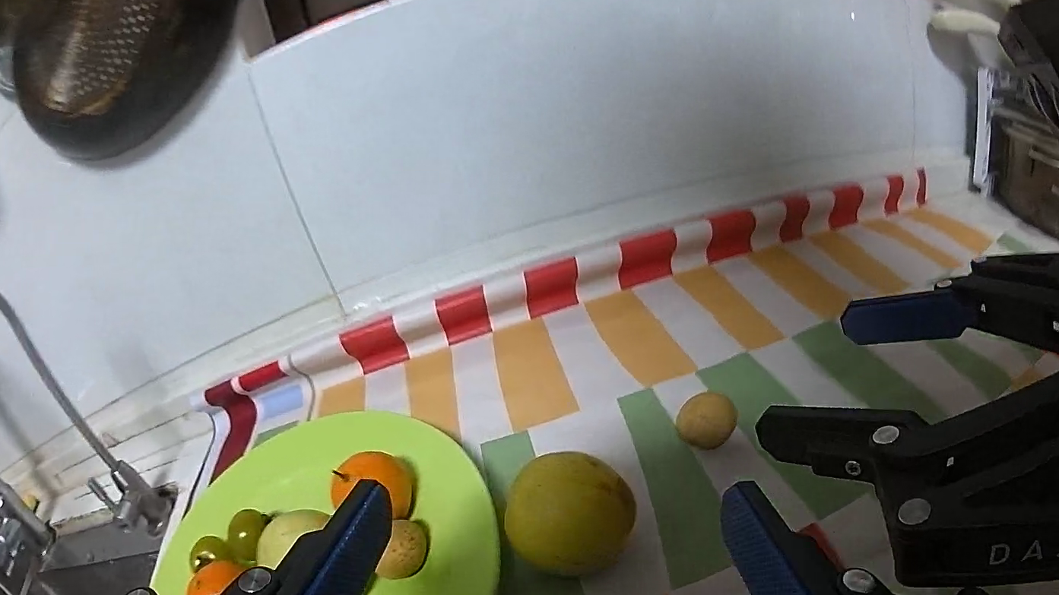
Query: After a horizontal flip (left swapped with right), which half of the image would the small yellow fruit at (705, 419) be in, left or right?
Result: left
Query: Is the pixel column number of the small yellow fruit at (705, 419) lower than that of the image's centre column?
Result: no
